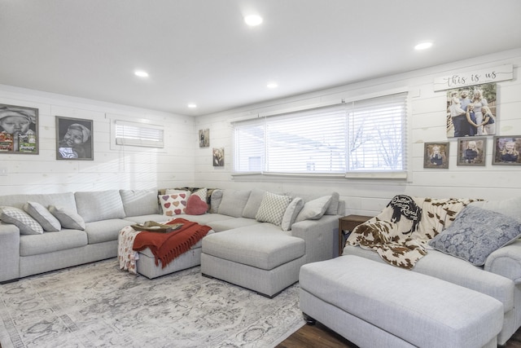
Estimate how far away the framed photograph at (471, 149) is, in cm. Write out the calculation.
Opposite edges: (457, 151), (486, 151)
Actual size ≈ 29.3 cm
Apparent size = 486 - 457 = 29 px
Focal length ≈ 290 px
Depth = focal length * actual size / apparent size = 290 * 29.3 / 29 = 293.0 cm
